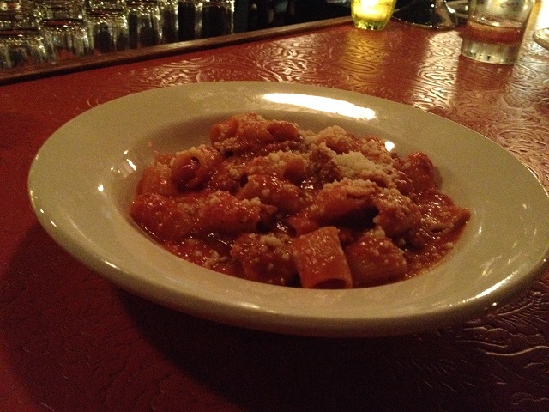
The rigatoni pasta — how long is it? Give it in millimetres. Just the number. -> 175
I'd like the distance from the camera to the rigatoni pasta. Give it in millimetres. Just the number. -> 445
